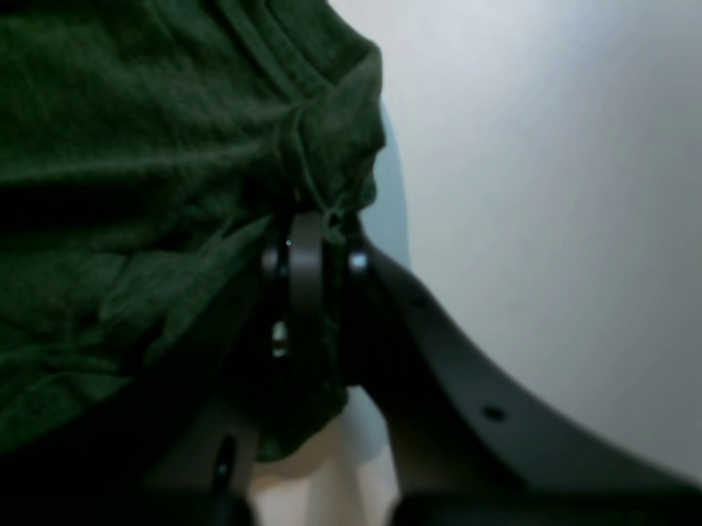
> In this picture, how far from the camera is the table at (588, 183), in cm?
The camera is 13.4 cm from the table at (588, 183).
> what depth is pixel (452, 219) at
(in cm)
I'd estimate 13.4 cm.
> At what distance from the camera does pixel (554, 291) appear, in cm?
Its depth is about 13.3 cm.
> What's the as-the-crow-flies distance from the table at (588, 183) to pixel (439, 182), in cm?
The distance is about 4.7 cm.
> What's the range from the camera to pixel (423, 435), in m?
Close to 0.069 m.
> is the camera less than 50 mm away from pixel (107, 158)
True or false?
false
